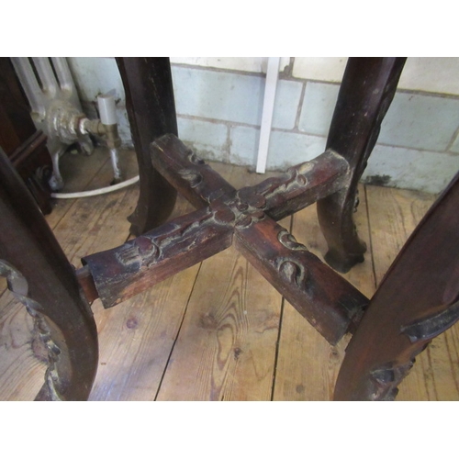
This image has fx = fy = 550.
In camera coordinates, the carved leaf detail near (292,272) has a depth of 59.8 centimetres.
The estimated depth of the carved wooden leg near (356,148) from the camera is 71.8 centimetres.
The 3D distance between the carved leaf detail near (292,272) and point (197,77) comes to 53.1 centimetres.
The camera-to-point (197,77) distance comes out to 100.0 centimetres.
